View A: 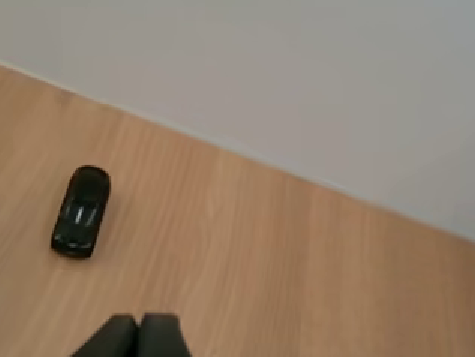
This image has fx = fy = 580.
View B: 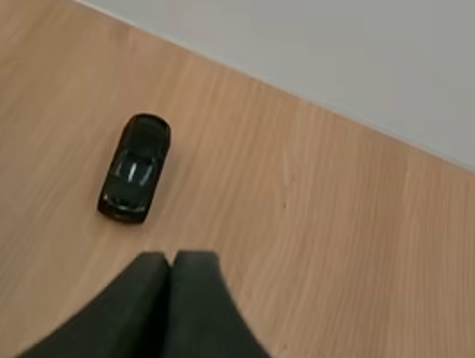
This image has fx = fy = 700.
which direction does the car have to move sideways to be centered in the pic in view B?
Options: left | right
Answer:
right
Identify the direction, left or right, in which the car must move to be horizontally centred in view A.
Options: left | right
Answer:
right
